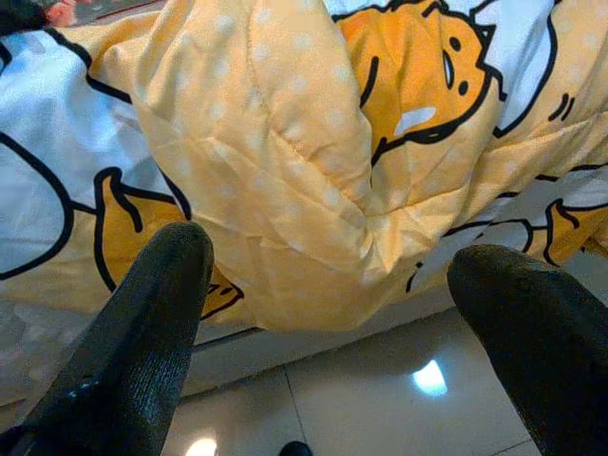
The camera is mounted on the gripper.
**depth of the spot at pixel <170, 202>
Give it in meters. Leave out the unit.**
0.272

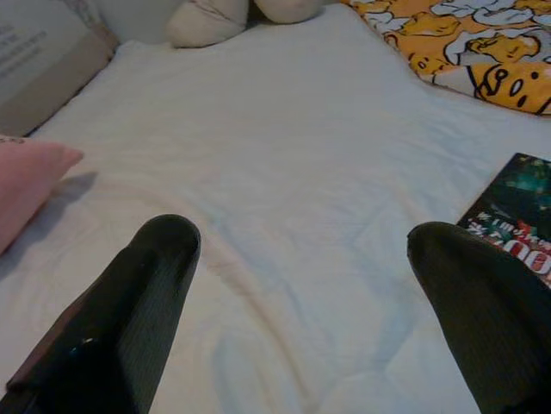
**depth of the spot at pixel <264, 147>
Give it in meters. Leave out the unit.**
0.533

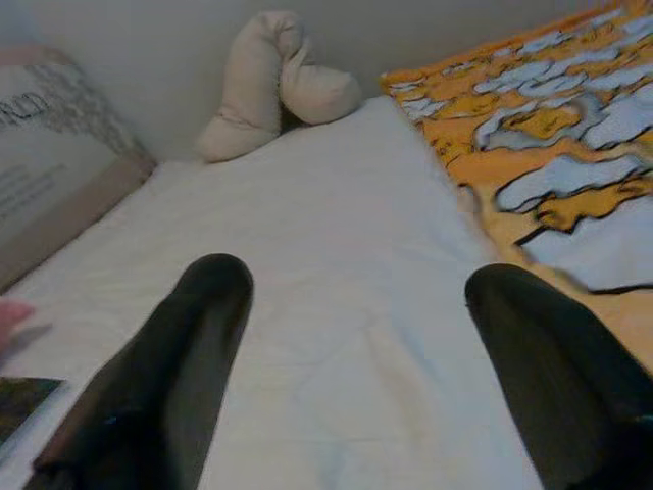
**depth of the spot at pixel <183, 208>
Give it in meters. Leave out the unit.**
0.841

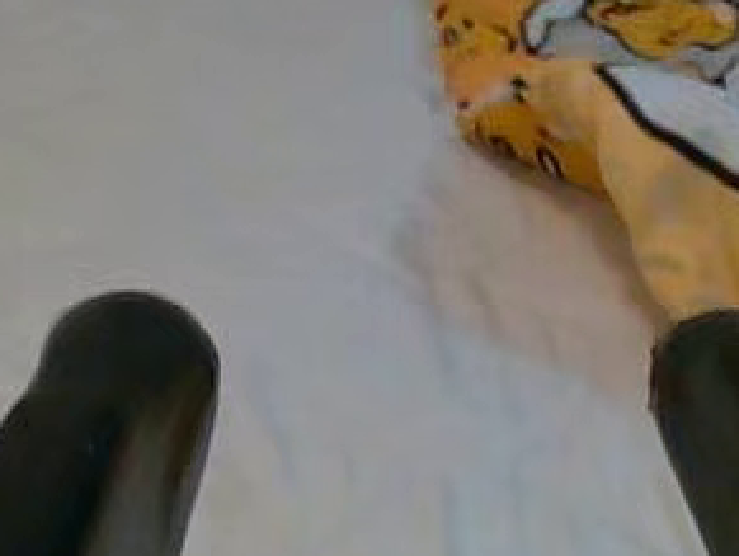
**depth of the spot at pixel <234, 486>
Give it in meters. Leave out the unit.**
0.364

